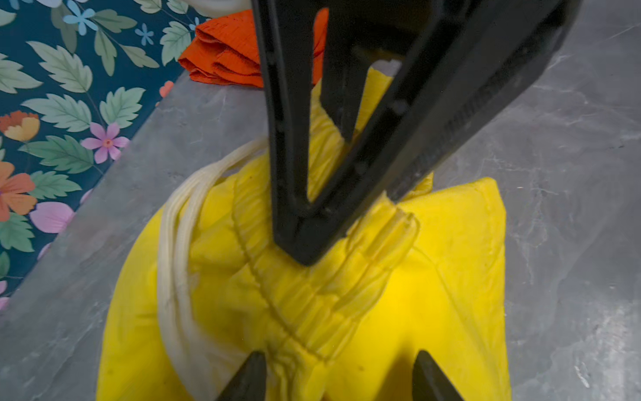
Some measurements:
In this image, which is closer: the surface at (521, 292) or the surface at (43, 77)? The surface at (521, 292)
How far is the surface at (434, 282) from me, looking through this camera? ~4.0 inches
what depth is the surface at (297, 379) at ~3.2 inches
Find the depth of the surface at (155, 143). ~17.7 inches
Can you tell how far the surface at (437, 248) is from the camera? ~4.4 inches
